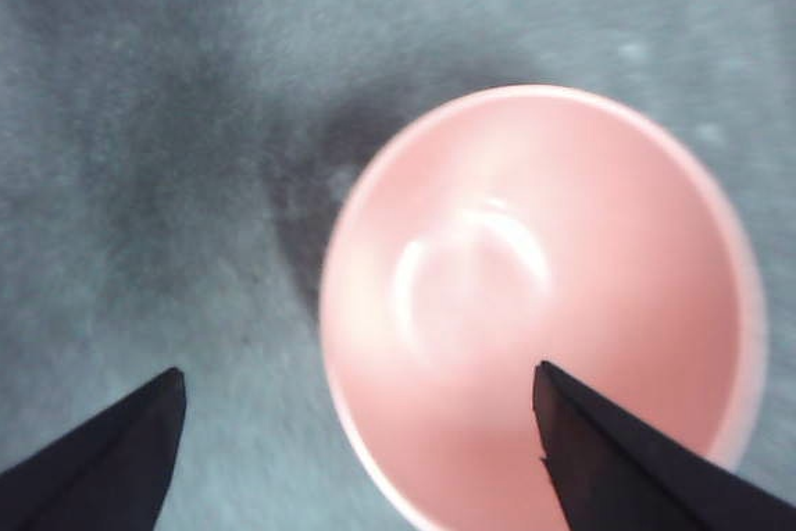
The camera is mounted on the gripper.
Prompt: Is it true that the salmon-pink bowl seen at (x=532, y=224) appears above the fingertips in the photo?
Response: yes

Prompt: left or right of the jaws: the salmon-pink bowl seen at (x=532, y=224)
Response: right

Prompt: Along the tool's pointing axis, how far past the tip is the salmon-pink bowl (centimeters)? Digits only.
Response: 9.6

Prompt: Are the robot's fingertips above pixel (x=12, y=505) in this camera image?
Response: yes

